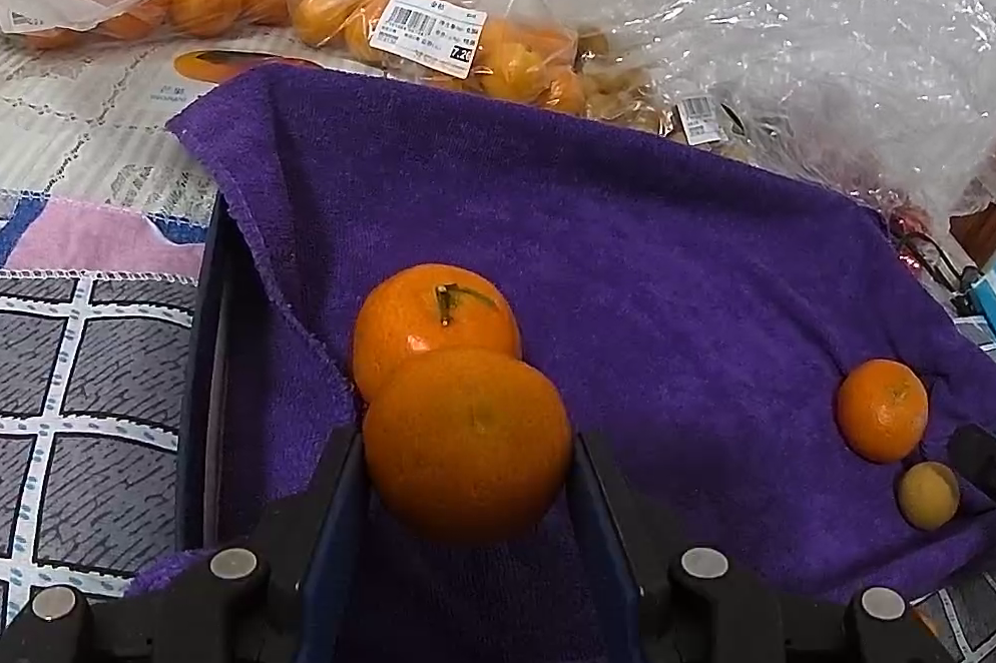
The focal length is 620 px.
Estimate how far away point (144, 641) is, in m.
0.064
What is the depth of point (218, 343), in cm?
13.6
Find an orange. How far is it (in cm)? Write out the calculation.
Location: (469, 433)
Opposite edges: (364, 445), (570, 445)
Size in pixels = 570 - 364 = 206 px
Real size ≈ 3.8 cm
Depth = focal length × real size / size in pixels = 620 × 3.8 / 206 = 11.4 cm
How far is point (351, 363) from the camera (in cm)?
16.3
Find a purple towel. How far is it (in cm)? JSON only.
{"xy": [697, 301], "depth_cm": 24.0}
